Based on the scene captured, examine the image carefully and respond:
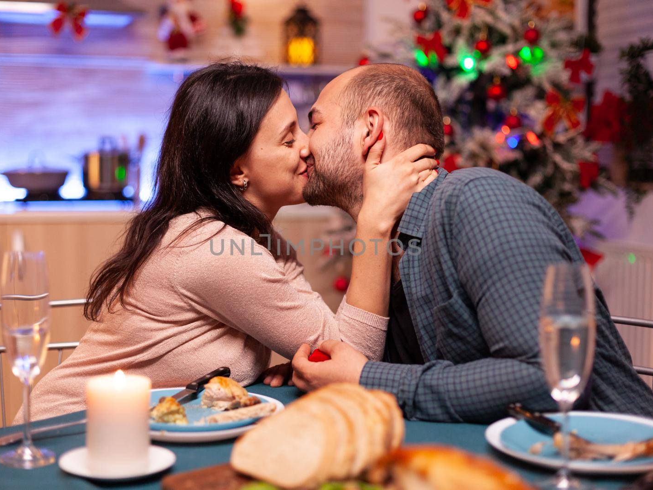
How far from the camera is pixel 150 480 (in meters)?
0.82

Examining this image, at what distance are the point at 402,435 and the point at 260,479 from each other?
0.16m

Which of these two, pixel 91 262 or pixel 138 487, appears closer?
pixel 138 487

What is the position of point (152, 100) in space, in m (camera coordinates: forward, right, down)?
(3.95, -0.97, -0.81)

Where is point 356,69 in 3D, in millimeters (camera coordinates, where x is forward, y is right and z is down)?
(1670, 71, -414)

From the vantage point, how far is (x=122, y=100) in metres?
3.89

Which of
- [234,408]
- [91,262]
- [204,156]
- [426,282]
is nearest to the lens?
[234,408]

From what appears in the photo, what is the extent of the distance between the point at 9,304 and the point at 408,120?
1.00 meters

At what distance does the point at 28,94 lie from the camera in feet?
12.3

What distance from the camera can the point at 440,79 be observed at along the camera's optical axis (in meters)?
3.22

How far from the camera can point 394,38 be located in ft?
12.5

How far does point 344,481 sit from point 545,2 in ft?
13.2

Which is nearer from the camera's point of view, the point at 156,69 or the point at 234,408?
the point at 234,408

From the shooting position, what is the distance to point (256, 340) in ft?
4.86

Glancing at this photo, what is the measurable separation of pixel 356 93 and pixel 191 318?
2.09ft

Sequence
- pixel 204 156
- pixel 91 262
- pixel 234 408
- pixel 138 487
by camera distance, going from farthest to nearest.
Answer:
pixel 91 262
pixel 204 156
pixel 234 408
pixel 138 487

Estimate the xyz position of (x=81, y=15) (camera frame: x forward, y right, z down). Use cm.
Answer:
(353, -123, -115)

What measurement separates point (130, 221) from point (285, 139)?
1.43 ft

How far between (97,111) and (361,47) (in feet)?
5.05

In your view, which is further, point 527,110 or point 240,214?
point 527,110

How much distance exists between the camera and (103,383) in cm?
81

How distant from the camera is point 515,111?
10.5ft

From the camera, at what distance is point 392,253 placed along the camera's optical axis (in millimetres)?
1484
